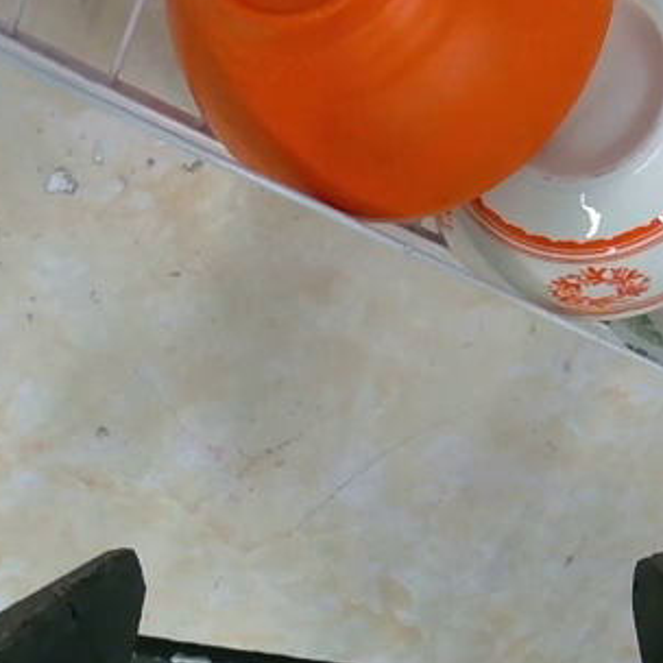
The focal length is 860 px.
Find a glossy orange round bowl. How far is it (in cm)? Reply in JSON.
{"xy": [384, 70], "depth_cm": 17.4}
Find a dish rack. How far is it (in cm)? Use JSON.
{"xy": [66, 5], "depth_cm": 25.1}
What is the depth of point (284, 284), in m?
0.322
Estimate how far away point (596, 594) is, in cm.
49.0
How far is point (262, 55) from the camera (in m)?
0.177
